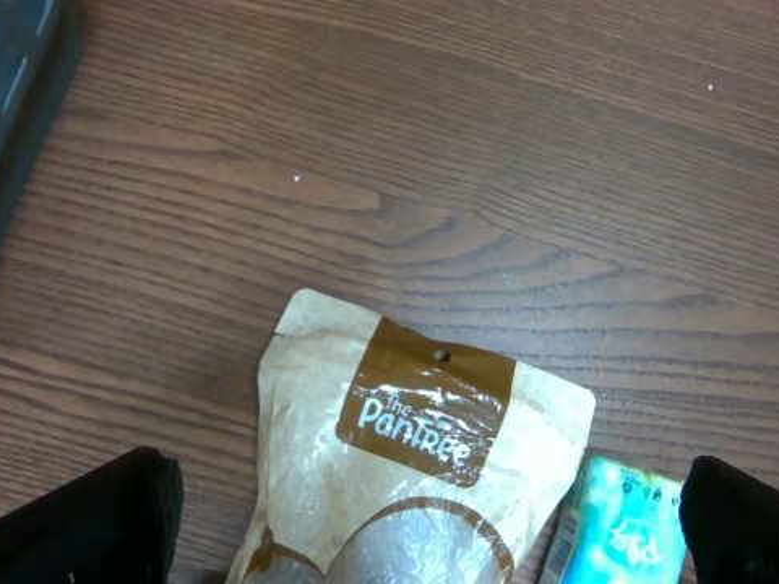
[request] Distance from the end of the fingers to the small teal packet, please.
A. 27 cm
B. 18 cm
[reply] B.
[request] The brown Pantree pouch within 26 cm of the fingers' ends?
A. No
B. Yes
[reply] B.
